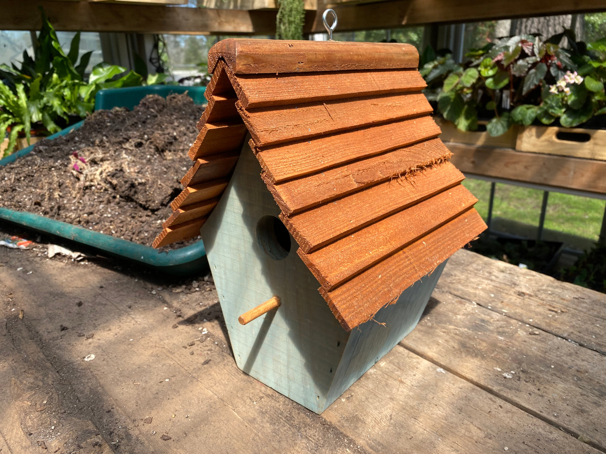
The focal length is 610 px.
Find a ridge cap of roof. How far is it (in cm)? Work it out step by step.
Pixel: (310, 56)
Opposite edges: (209, 54), (417, 56)
Size in pixels = sqrt((417 - 209)^2 + (56 - 54)^2) = 208 px
Actual size: about 13.4 cm
Depth = focal length * actual size / size in pixels = 610 * 13.4 / 208 = 39.3 cm
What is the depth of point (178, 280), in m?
0.62
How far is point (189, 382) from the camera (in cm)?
46.4
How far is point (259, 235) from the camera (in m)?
0.43
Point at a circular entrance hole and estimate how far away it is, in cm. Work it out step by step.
Pixel: (273, 237)
Opposite edges: (263, 216), (282, 258)
Size in pixels = sqrt((282 - 263)^2 + (258 - 216)^2) = 46 px
Actual size: about 3.3 cm
Depth = focal length * actual size / size in pixels = 610 * 3.3 / 46 = 43.8 cm
